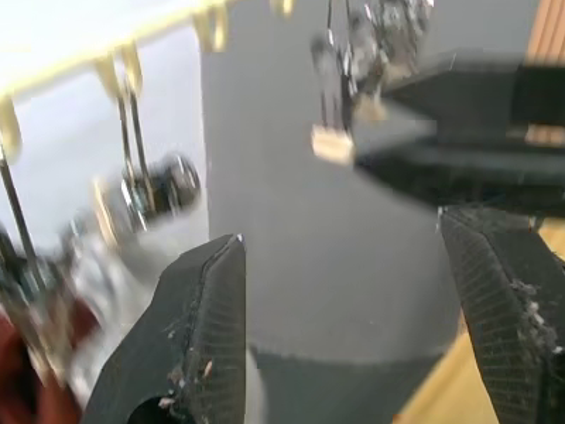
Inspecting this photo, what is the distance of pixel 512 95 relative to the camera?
195 millimetres

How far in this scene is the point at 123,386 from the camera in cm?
6.8

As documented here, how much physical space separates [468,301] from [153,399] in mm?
54

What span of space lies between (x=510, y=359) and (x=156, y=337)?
47mm

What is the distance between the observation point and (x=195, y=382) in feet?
0.226

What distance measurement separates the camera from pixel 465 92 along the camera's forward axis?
19.9 cm

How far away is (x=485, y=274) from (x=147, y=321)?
0.161ft

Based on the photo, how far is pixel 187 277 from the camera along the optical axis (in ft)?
0.281

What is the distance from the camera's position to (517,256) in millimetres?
78

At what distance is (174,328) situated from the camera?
7.5 cm

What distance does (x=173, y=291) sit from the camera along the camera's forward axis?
0.083 m

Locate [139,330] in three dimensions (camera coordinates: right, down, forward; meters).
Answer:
(-0.019, 0.016, 0.077)

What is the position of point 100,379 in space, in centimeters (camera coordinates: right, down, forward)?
(-2.2, 2.1, 7.2)

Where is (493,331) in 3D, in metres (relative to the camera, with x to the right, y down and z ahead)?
(0.030, 0.017, 0.078)

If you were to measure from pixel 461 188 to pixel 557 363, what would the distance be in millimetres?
100

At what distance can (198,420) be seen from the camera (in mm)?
68
